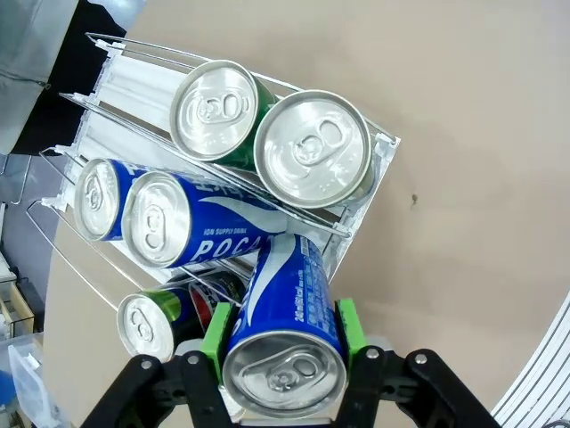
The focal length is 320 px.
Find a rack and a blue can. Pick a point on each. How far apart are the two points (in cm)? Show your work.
Rack: at (333, 226), depth ~ 26.8 cm
Blue can: at (183, 218), depth ~ 15.4 cm
Difference across the image ~ 9.1 cm
Depth difference = 26.8 - 15.4 = 11.4 cm
Straight-line distance = sqrt(difference across the image**2 + depth difference**2) = sqrt(9.1**2 + 11.4**2) = 14.6 cm
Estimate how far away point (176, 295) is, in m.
0.20
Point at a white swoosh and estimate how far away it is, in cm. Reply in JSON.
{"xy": [272, 222], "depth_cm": 23.2}
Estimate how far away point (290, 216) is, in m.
0.27
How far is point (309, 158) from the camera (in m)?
0.14
